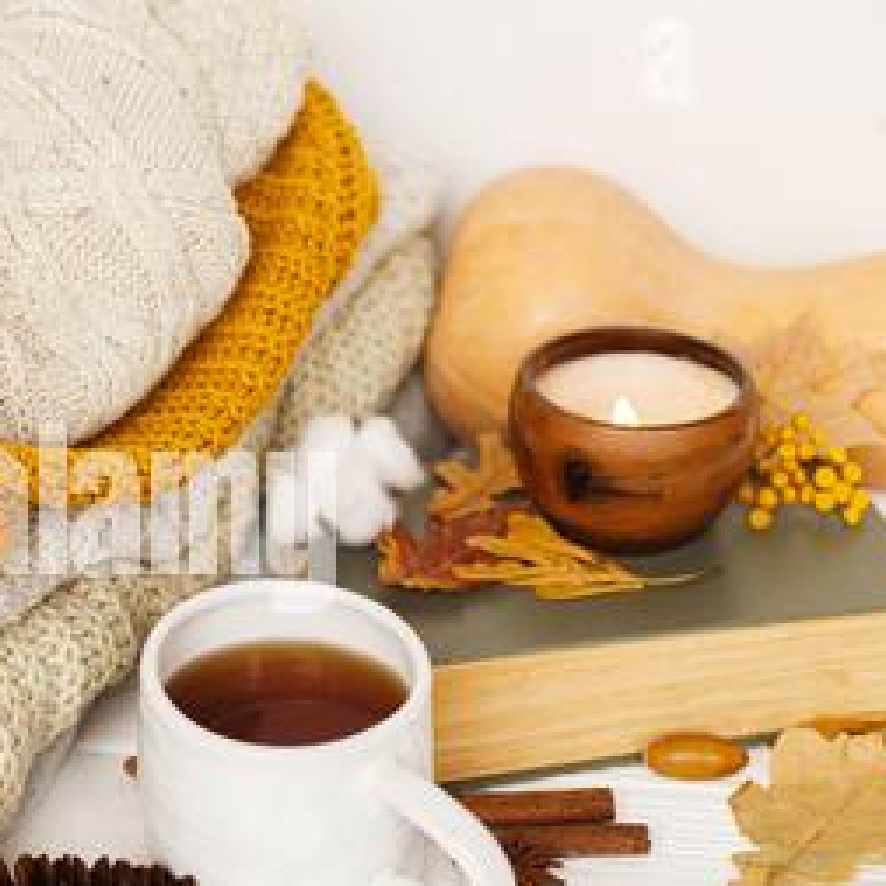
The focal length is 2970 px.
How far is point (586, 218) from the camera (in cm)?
110.4
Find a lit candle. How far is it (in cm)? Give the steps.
Pixel: (639, 390)
Opposite edges: (537, 383), (737, 393)
Apparent size = √((737 − 537)² + (393 − 383)²) = 200 px
Physical size ≈ 6.9 cm
Depth = focal length × physical size ÷ apparent size = 2970 × 6.9 ÷ 200 = 102.5 cm
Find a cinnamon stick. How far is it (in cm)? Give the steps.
Pixel: (544, 807)
Opposite edges: (467, 807), (614, 807)
Apparent size = 614 − 467 = 147 px
Physical size ≈ 4.7 cm
Depth = focal length × physical size ÷ apparent size = 2970 × 4.7 ÷ 147 = 95.0 cm
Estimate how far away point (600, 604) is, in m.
0.981
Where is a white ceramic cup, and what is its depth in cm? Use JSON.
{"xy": [309, 793], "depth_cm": 86.5}
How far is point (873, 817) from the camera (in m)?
0.931
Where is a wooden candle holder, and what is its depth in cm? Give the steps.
Pixel: (632, 460)
Opposite edges: (509, 439), (751, 460)
Apparent size = √((751 − 509)² + (460 − 439)²) = 243 px
Physical size ≈ 8.1 cm
Depth = focal length × physical size ÷ apparent size = 2970 × 8.1 ÷ 243 = 99.0 cm
